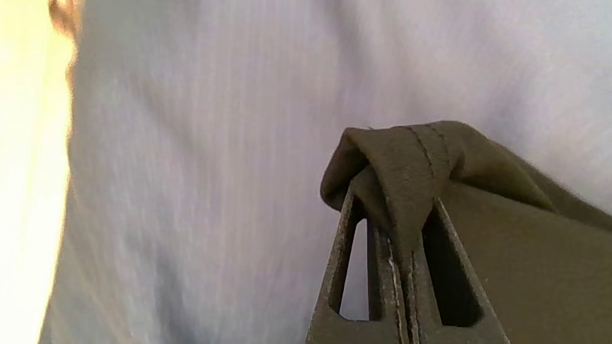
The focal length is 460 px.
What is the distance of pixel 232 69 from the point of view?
213 millimetres

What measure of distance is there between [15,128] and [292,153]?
81.6cm

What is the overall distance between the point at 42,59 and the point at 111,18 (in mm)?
763

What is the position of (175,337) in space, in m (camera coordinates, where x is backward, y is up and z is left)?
(-0.192, -0.069, 0.054)

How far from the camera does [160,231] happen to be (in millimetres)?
202

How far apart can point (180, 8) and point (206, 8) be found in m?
0.012

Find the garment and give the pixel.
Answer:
(602, 304)

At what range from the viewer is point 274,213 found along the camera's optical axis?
0.658 feet

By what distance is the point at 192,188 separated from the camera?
0.670 ft

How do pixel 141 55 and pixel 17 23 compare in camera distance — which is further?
pixel 17 23

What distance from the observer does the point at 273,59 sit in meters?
0.213

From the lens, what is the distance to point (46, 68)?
2.880 ft

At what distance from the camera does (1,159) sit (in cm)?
83.5

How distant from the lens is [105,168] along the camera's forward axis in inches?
8.38

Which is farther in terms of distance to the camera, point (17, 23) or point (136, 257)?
point (17, 23)

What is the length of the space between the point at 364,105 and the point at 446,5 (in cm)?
6.8

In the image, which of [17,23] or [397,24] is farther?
[17,23]

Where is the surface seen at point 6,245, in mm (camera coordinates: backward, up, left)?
(-801, -123, 494)
